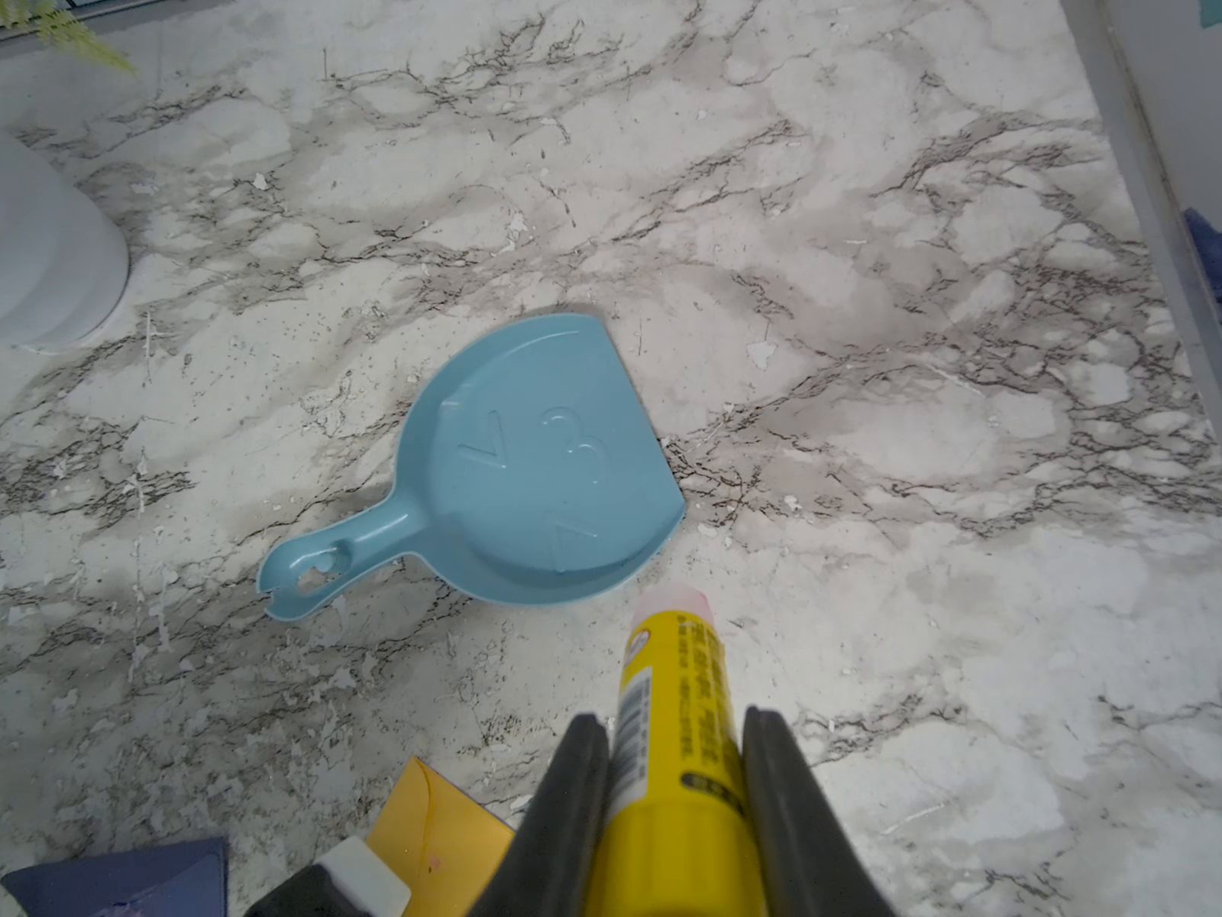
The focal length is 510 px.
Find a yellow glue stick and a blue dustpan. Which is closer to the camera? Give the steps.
Yellow glue stick: at (677, 864), depth ≈ 5.9 cm
Blue dustpan: at (534, 501), depth ≈ 28.0 cm
Depths: 5.9 < 28.0
Answer: yellow glue stick
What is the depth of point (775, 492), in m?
0.27
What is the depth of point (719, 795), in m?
0.07
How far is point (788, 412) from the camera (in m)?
0.28
